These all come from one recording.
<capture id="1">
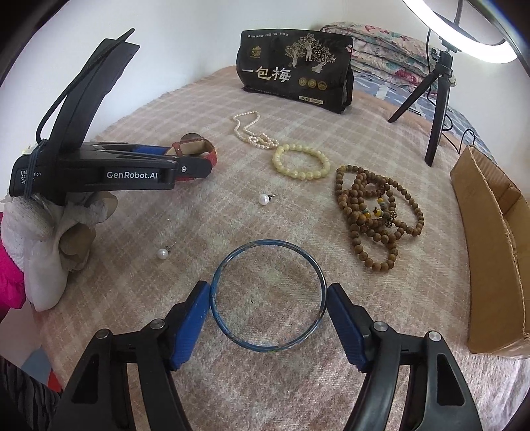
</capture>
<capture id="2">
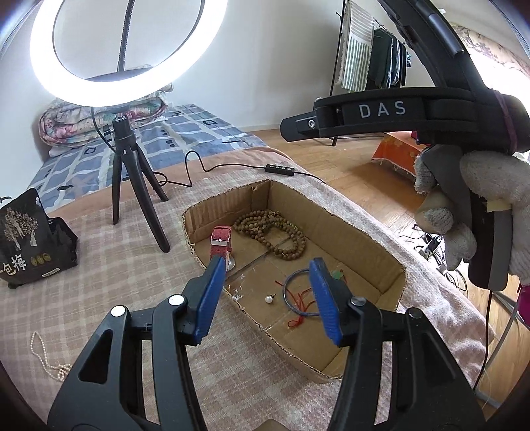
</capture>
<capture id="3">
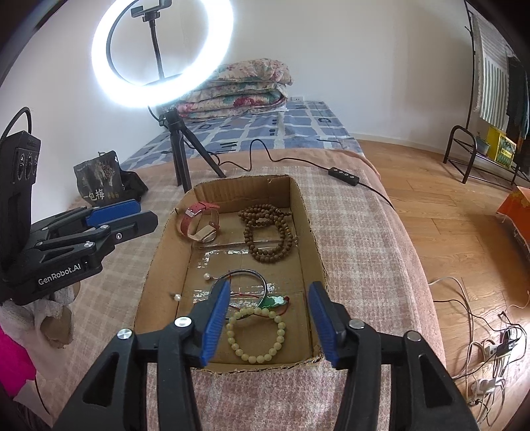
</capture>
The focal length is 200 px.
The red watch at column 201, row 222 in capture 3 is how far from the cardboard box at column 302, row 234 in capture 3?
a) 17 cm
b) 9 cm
a
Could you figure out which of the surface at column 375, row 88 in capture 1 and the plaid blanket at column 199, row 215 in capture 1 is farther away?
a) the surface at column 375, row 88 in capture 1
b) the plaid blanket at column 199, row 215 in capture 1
a
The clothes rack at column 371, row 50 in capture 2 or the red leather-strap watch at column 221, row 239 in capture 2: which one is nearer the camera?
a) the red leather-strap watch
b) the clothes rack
a
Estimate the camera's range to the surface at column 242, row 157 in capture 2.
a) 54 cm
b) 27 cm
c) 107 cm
a
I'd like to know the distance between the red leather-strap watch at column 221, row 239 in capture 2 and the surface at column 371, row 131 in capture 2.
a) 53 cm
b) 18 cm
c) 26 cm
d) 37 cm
b
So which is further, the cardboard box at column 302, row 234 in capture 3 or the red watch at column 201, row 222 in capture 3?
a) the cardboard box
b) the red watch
b
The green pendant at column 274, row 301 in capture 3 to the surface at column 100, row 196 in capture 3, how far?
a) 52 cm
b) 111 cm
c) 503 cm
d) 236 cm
a
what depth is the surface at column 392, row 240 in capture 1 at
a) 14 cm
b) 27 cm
a
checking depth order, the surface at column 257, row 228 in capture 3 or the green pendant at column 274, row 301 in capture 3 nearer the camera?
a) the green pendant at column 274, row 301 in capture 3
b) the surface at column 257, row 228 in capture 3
a
